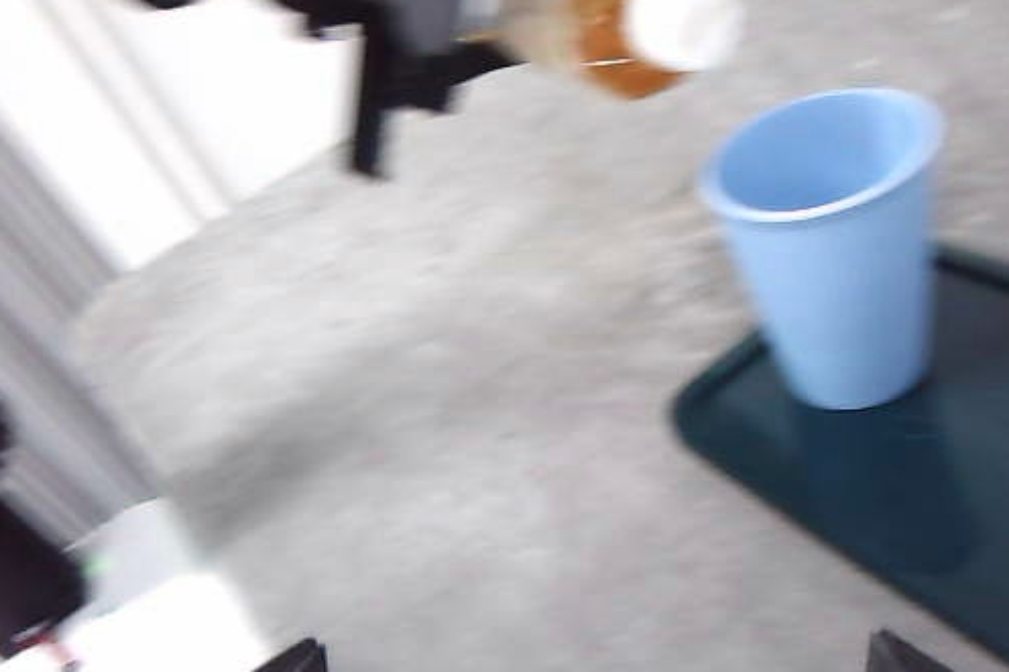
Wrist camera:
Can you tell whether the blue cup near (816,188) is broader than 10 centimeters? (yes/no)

no

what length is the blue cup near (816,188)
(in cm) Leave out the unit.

12.3

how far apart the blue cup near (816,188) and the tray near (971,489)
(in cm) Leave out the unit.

13.4

